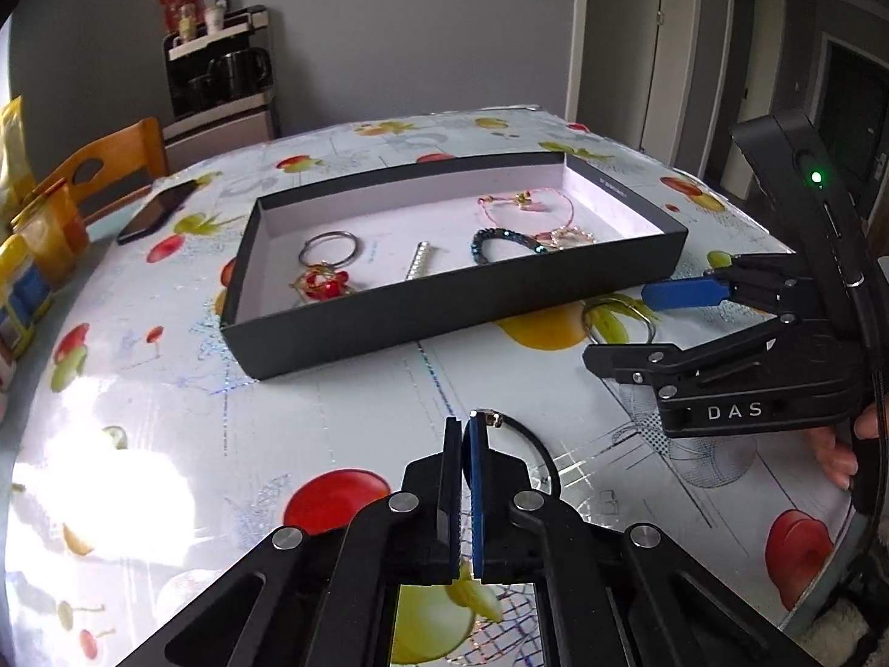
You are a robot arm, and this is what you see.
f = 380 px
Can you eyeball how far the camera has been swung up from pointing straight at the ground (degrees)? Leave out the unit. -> 45
